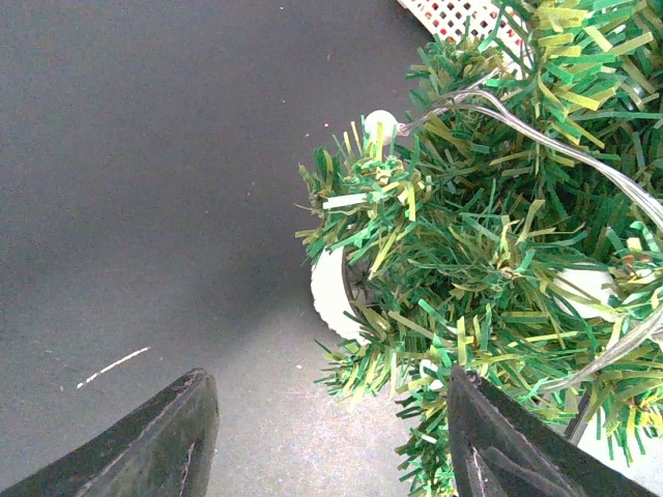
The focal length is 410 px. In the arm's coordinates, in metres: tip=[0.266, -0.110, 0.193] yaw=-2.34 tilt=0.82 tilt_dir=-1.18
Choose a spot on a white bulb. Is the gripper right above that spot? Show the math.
White bulb: at (597, 284)
Where the gripper would land: (222, 377)
Error right in the image ~ 0.047 m
Error up in the image ~ 0.023 m
Image right, in the arm's axes = (cos(yaw), sin(yaw)) = (cos(-2.34), sin(-2.34)) = (-0.696, -0.718)
Image up, in the arm's axes = (-sin(yaw), cos(yaw)) = (0.718, -0.696)
Move = error right * image right + error up * image up = 0.047 * (-0.696, -0.718) + 0.023 * (0.718, -0.696) = (-0.016, -0.050) m
New position = tip + move = (0.266, -0.110) + (-0.016, -0.050) = (0.250, -0.160) m
Distance to move = sqrt((-0.016)**2 + (-0.050)**2) = 0.052 m
Lined up (within 0.02 m)? 0.052 >= 0.02, so no
